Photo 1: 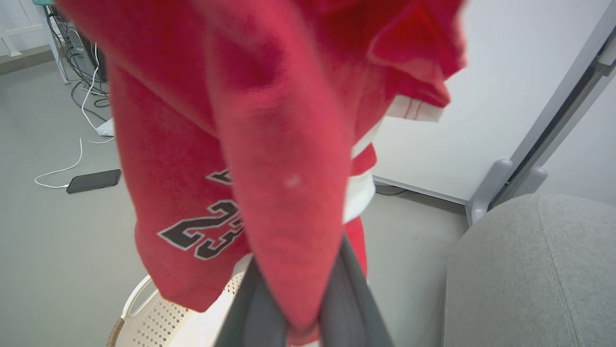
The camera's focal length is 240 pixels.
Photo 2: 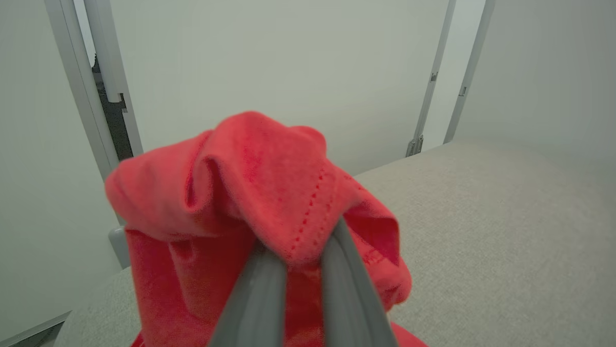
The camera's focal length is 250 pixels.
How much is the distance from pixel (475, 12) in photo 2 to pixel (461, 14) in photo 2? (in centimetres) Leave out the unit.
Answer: 9.8
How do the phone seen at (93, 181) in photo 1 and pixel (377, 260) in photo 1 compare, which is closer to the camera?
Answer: pixel (377, 260) in photo 1
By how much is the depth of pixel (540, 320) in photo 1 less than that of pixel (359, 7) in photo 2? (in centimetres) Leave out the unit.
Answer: 37.4
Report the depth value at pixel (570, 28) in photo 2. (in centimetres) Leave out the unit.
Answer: 68.2
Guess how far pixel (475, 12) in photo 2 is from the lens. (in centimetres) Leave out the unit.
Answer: 90.0
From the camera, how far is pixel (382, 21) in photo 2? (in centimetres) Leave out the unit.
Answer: 66.3
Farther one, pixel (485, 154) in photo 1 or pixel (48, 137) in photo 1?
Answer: pixel (48, 137) in photo 1
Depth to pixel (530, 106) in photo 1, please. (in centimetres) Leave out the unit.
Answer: 48.8
